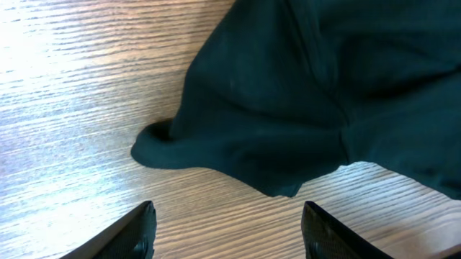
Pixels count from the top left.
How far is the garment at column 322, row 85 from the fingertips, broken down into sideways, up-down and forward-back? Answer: Right: 7.0 cm, up: 2.5 cm and forward: 10.4 cm
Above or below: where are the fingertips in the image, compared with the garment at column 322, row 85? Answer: Below
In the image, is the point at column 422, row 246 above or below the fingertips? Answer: Below
